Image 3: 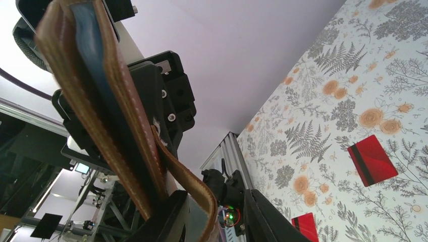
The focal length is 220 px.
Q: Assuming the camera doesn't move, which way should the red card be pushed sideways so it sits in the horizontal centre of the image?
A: Left
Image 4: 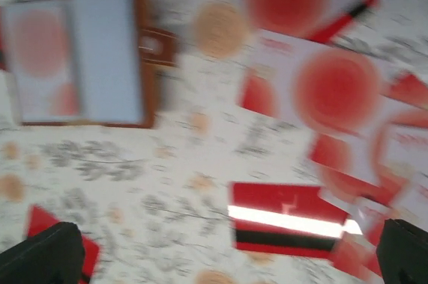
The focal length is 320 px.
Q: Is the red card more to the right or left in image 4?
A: Right
